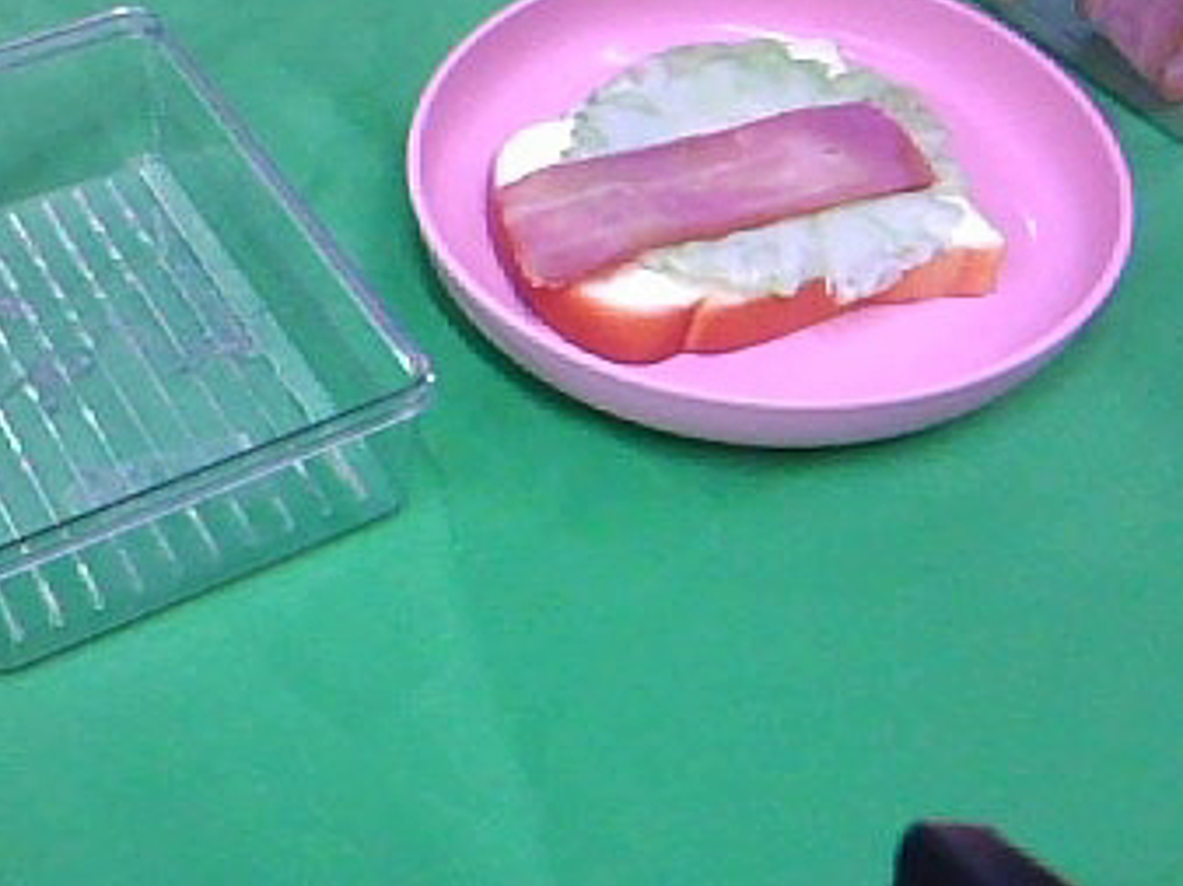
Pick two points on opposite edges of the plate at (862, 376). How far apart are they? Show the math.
True size: about 20.7 cm
Edge pixels: (411, 199), (1132, 199)
Size in pixels = 1132 - 411 = 721 px
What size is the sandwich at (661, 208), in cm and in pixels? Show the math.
True size: about 14.2 cm
Edge pixels: (499, 245), (950, 144)
Size in pixels = sqrt((950 - 499)^2 + (245 - 144)^2) = 462 px
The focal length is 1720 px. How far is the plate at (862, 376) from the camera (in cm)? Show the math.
Depth = focal length * true size / size in pixels = 1720 * 20.7 / 721 = 49.4 cm
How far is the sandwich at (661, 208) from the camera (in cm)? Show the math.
Depth = focal length * true size / size in pixels = 1720 * 14.2 / 462 = 52.9 cm
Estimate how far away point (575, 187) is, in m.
0.507
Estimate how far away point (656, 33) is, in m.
0.578
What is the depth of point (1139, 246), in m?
0.532
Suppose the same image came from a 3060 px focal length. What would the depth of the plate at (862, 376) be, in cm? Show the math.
Depth = focal length * true size / size in pixels = 3060 * 20.7 / 721 = 87.9 cm
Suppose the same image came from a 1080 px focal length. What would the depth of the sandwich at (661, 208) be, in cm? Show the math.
Depth = focal length * true size / size in pixels = 1080 * 14.2 / 462 = 33.2 cm
